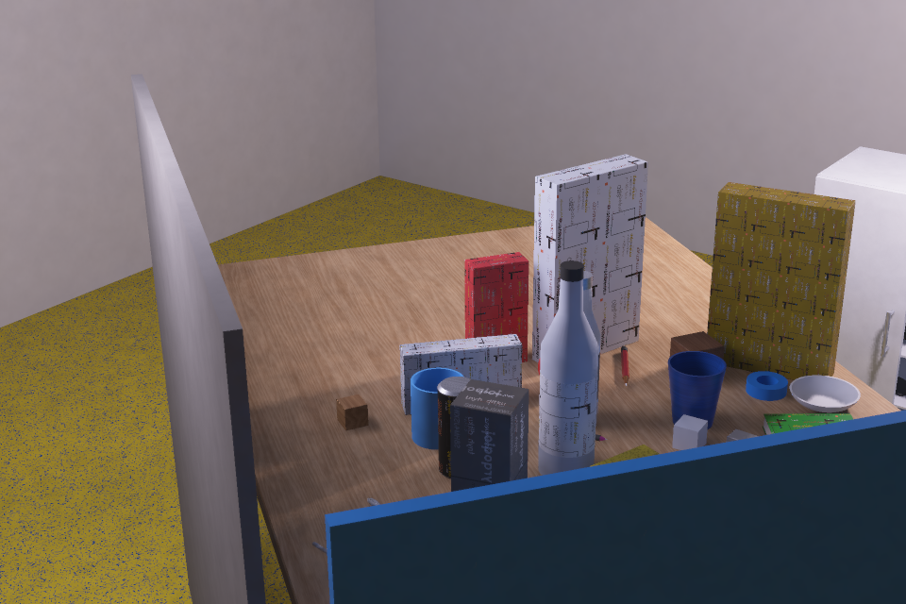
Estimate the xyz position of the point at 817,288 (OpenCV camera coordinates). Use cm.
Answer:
(54.3, -2.0, 191.0)

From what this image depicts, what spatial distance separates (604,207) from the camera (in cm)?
196.7

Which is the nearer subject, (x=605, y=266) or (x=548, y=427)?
(x=548, y=427)

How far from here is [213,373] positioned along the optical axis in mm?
1455

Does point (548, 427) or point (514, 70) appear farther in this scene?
point (514, 70)

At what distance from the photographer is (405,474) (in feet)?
5.726

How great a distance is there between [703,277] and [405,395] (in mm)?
735

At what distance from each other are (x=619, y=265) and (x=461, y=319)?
12.42 inches

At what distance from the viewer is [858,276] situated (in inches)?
120.00

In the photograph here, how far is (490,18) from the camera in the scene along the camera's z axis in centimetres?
461.3

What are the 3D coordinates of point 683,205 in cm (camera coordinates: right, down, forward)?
(78.8, -33.1, 438.2)

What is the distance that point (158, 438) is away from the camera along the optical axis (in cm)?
328.1

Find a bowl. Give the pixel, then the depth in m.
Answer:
(824, 393), 1.936 m

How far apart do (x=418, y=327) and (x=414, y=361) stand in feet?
1.037

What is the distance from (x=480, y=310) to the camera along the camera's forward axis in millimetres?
1985

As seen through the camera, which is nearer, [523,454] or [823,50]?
[523,454]

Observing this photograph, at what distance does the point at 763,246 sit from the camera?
192.6 cm

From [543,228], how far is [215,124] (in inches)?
105.82
